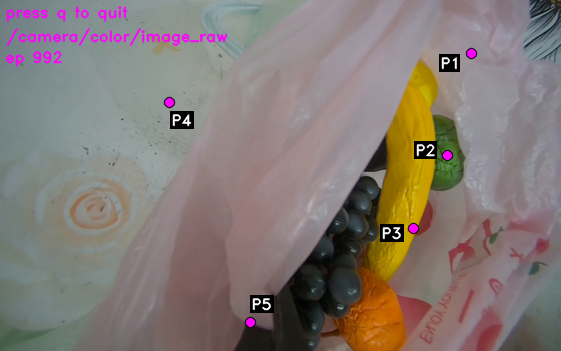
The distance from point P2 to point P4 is 24.2 centimeters.
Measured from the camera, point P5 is 6.6 centimeters away.
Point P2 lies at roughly 17.2 centimeters from the camera.
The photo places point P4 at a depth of 16.3 centimeters.
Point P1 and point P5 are 22.1 centimeters apart.
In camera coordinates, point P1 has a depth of 14.9 centimeters.
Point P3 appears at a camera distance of 14.4 centimeters.
